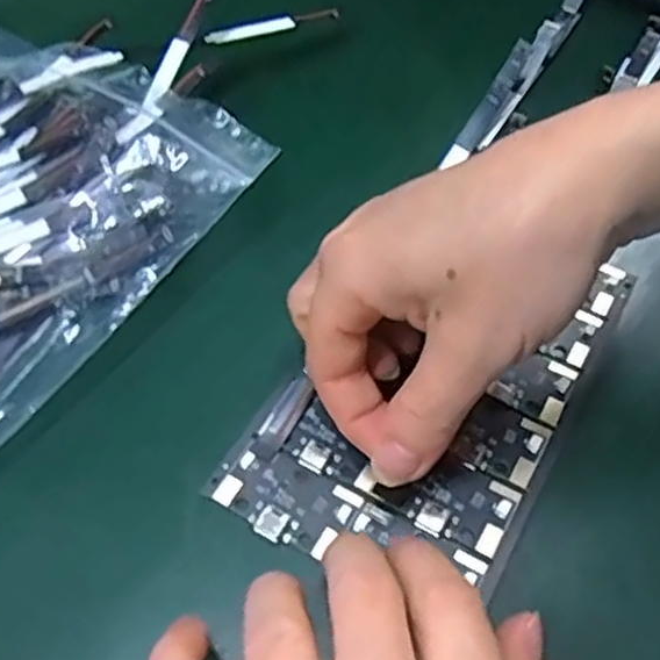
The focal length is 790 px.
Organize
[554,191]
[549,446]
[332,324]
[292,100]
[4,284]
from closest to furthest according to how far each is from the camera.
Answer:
[554,191] < [332,324] < [549,446] < [4,284] < [292,100]

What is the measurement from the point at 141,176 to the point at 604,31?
22.6cm

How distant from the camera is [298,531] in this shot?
205 millimetres

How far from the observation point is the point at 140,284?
0.23 metres

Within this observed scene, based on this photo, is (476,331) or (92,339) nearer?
(476,331)

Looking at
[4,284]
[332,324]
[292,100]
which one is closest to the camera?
[332,324]

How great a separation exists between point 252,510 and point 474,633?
0.07m

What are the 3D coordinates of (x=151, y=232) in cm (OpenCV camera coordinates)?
(-5.6, -3.0, 24.7)

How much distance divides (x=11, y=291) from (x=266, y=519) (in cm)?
10.8

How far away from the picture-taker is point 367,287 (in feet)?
0.60

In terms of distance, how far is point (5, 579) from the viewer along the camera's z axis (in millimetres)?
200

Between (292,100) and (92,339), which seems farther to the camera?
(292,100)

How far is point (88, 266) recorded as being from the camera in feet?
0.80

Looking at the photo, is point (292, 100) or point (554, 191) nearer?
point (554, 191)

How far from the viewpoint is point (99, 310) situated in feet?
0.77

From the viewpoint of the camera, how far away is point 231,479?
0.700ft

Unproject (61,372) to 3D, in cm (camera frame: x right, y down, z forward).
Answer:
(-7.6, 1.2, 22.4)

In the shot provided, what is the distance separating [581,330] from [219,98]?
19.1cm

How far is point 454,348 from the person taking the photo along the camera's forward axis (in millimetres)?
179

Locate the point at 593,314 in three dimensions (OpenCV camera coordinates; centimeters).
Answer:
(8.2, -0.5, 24.6)

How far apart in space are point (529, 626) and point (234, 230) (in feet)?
0.54

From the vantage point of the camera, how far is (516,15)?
363 millimetres

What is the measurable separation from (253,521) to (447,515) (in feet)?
0.17
